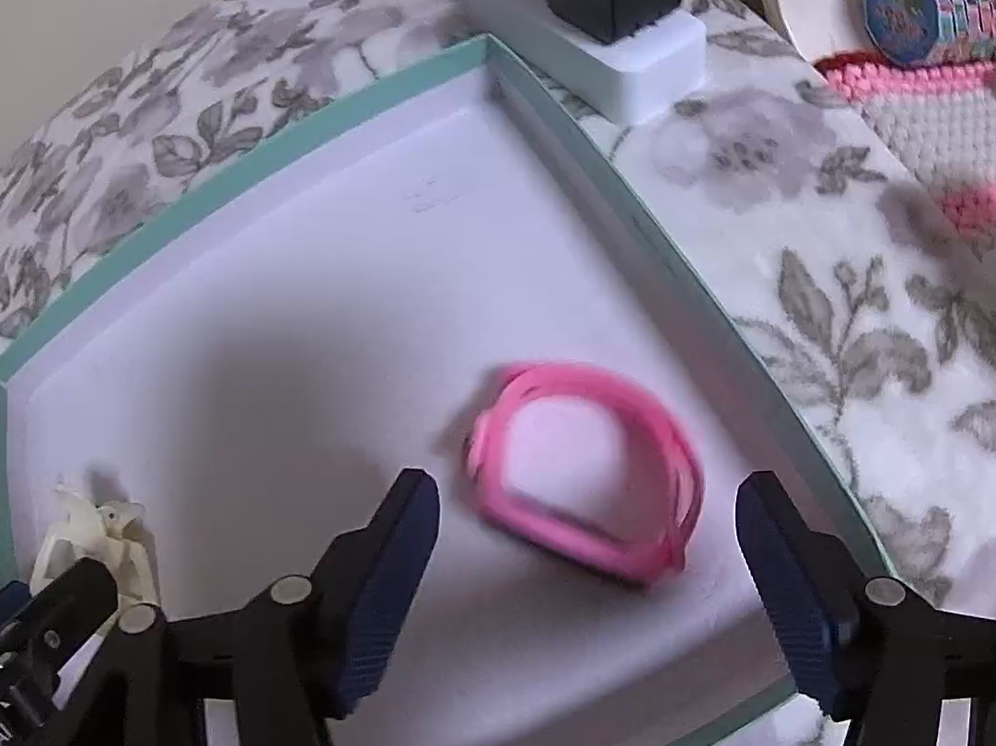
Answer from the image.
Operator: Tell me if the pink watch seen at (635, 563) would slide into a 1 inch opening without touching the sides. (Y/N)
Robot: N.
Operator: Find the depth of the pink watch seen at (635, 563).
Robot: 5.4 inches.
